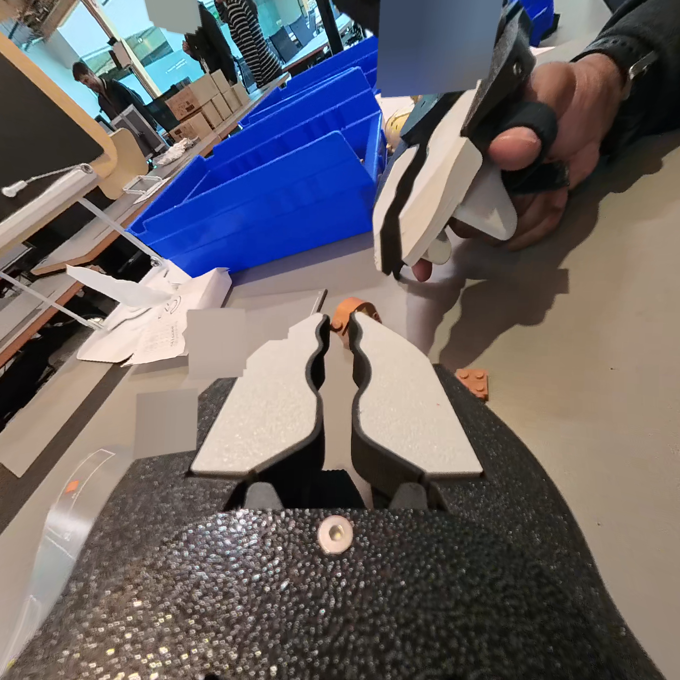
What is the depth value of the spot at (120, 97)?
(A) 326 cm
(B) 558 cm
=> A
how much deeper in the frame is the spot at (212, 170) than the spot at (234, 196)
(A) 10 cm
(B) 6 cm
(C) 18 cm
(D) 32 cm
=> C
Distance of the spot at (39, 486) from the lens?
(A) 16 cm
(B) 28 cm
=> B
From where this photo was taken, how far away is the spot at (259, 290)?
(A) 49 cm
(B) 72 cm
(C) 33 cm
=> C
